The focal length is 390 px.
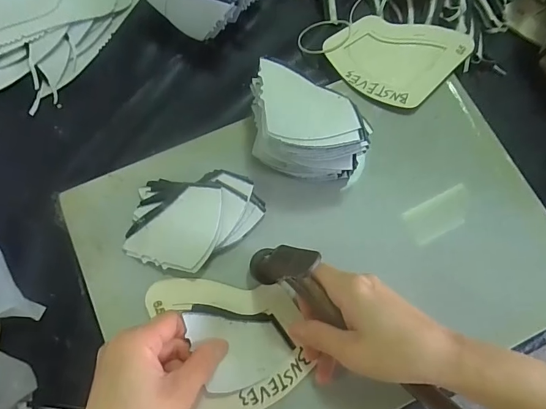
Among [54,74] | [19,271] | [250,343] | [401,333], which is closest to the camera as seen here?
[401,333]

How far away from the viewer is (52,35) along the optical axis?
40.8cm

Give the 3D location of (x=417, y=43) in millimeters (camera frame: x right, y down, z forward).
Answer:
(152, -169, 408)

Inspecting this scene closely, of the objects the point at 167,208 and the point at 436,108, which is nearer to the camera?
the point at 167,208

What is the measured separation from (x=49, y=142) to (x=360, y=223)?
31.6cm

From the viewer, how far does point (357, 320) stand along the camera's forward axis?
0.886ft

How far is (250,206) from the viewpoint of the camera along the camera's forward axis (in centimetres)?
34.6

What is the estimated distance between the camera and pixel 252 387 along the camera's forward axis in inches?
12.24

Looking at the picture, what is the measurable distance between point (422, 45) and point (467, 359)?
31.2cm

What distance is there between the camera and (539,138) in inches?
16.21

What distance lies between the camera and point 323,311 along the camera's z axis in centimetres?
29.2

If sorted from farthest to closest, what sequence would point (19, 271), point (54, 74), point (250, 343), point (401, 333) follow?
point (54, 74), point (19, 271), point (250, 343), point (401, 333)

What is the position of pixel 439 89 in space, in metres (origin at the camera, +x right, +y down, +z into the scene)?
(0.168, -0.116, 0.391)

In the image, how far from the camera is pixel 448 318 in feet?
1.10

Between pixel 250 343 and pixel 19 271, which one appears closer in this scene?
pixel 250 343

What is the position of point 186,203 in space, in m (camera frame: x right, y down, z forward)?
(-0.074, -0.001, 0.333)

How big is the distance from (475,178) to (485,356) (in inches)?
7.12

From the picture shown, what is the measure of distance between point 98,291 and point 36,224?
95mm

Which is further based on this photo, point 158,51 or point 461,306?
point 158,51

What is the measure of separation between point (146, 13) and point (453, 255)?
0.41 metres

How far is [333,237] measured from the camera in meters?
0.36

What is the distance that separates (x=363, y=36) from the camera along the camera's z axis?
1.352ft

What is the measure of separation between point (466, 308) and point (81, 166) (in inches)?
15.07
